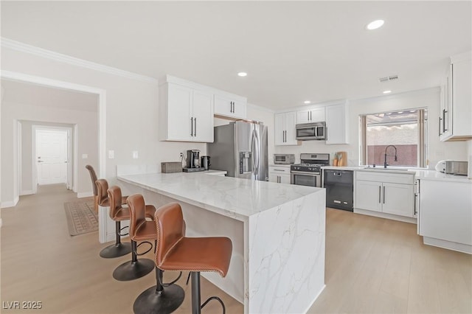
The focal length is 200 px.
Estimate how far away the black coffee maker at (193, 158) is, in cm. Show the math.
Endpoints: (192, 149), (192, 168)
Real span ≈ 33.3 cm
Span in pixels = 168 − 149 = 19 px
Depth = focal length × real span ÷ span in pixels = 200 × 33.3 ÷ 19 = 350.5 cm
